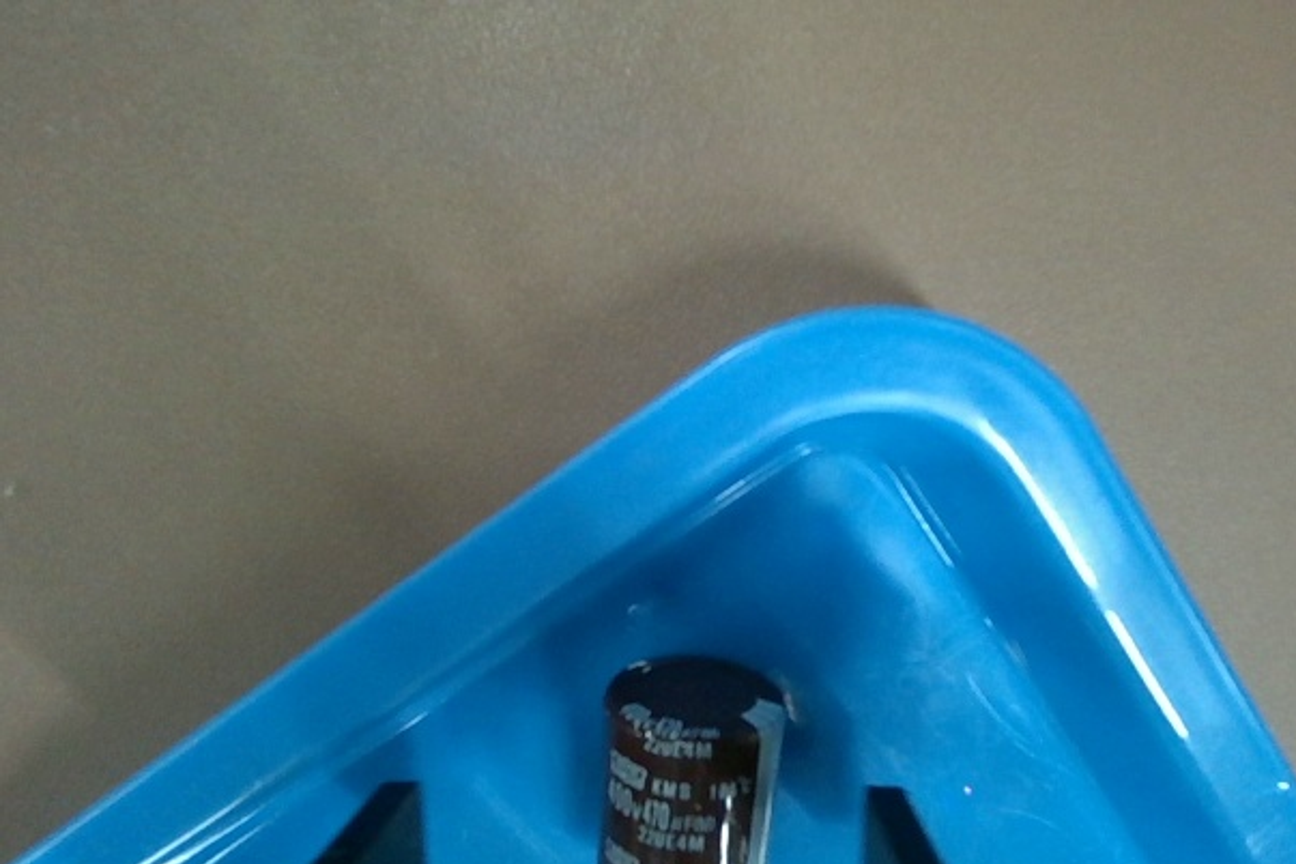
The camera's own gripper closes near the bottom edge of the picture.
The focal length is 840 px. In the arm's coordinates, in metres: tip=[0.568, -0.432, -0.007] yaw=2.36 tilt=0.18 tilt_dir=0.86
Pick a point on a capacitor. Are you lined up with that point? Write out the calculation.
Capacitor: at (682, 817)
Going straight down, the gripper lands at: (642, 840)
Offset right in the picture ≈ 0.009 m
Offset up in the picture ≈ 0.027 m
Picture right, in the arm's axes = (cos(yaw), sin(yaw)) = (cos(2.36), sin(2.36)) = (-0.710, 0.704)
Picture up, in the arm's axes = (-sin(yaw), cos(yaw)) = (-0.704, -0.710)
Move = offset right × picture right + offset up × picture up = 0.009 × (-0.710, 0.704) + 0.027 × (-0.704, -0.710) = (-0.025, -0.013) m
Target = tip + move = (0.568, -0.432) + (-0.025, -0.013) = (0.543, -0.445) m
Length of the move = √((-0.025)² + (-0.013)²) = 0.028 m
Lined up (within 0.02 m)? 0.028 ≥ 0.02, so no
